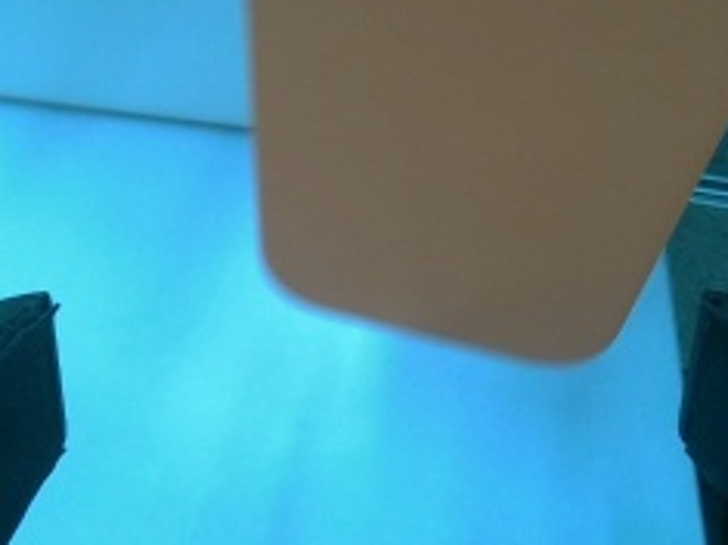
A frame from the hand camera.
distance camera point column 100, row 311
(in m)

0.238 m.

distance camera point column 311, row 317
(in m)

0.244 m.

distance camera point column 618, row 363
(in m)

0.242 m.

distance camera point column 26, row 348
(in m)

0.080 m.

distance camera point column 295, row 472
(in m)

0.206 m.

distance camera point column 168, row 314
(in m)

0.240 m.

